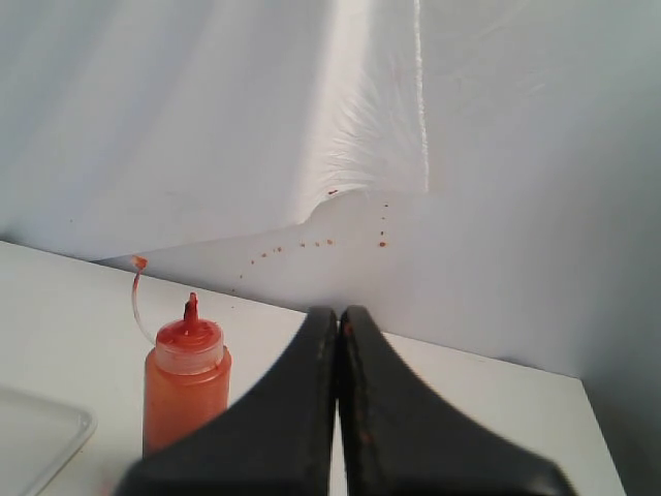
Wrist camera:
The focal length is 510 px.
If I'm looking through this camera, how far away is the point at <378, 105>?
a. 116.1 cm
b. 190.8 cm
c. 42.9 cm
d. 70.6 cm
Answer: d
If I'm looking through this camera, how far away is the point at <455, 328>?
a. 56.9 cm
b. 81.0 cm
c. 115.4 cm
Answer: b
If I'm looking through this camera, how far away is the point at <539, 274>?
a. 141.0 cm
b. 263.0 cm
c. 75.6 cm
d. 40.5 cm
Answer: c
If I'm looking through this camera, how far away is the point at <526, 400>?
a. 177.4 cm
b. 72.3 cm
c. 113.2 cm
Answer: b
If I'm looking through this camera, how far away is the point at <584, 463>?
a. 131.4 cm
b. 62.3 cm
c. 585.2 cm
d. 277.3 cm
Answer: b
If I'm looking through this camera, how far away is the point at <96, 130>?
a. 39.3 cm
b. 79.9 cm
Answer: b
